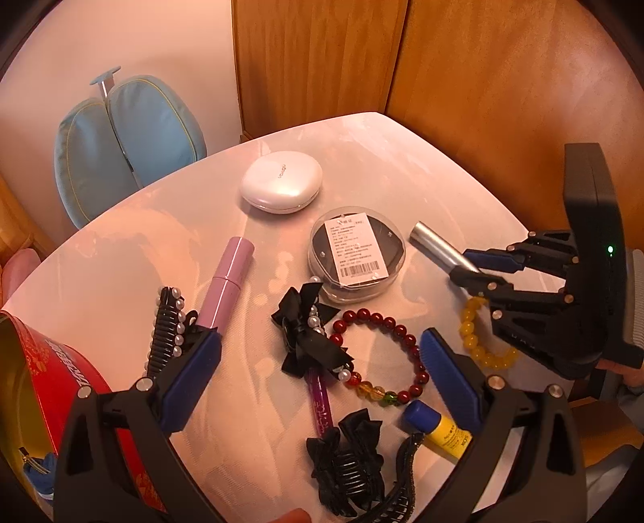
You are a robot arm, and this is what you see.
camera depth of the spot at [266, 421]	13.4 centimetres
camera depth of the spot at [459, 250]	21.7 centimetres
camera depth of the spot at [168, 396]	6.3 centimetres
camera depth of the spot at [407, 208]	24.2 centimetres
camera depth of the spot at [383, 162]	28.3 centimetres
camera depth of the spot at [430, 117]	32.9 centimetres
